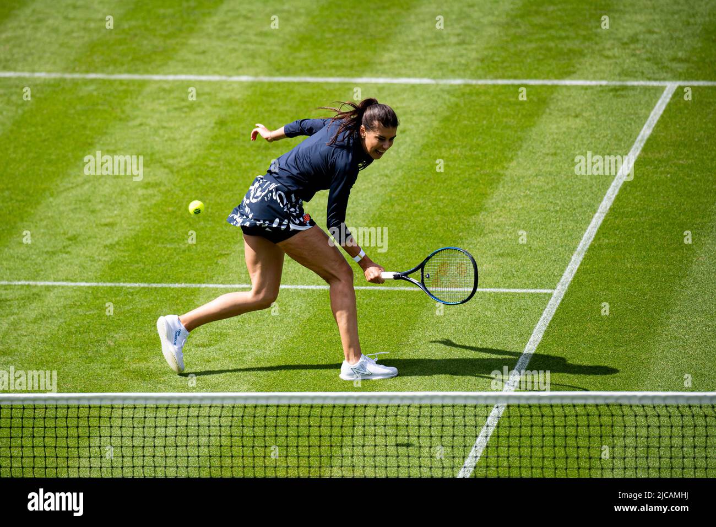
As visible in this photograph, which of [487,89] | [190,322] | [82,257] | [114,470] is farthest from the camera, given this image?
[487,89]

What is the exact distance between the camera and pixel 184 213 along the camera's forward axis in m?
10.9

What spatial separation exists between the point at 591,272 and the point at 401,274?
3.09 metres

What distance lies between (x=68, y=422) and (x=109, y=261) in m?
3.23

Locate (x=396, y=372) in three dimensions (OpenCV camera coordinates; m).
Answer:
(0.35, 0.99, 7.73)

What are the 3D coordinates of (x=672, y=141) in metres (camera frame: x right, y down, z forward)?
(4.40, -1.70, 11.89)

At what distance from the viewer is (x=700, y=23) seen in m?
14.3

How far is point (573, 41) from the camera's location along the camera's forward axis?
14.2m

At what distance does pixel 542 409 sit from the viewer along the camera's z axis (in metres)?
7.13

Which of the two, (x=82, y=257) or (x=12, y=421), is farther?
(x=82, y=257)

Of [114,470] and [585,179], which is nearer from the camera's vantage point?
[114,470]

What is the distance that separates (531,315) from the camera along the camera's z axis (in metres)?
8.79

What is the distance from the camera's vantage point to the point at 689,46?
13.9m

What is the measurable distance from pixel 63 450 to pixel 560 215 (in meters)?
6.56

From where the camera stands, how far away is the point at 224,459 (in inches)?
258

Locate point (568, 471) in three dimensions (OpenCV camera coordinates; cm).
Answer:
(156, 154, 632)

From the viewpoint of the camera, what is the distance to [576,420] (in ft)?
22.4

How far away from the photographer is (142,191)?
11.3m

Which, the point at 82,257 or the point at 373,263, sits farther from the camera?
the point at 82,257

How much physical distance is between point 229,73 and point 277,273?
280 inches

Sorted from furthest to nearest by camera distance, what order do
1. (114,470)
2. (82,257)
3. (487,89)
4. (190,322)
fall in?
1. (487,89)
2. (82,257)
3. (190,322)
4. (114,470)

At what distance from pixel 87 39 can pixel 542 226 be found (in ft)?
29.0
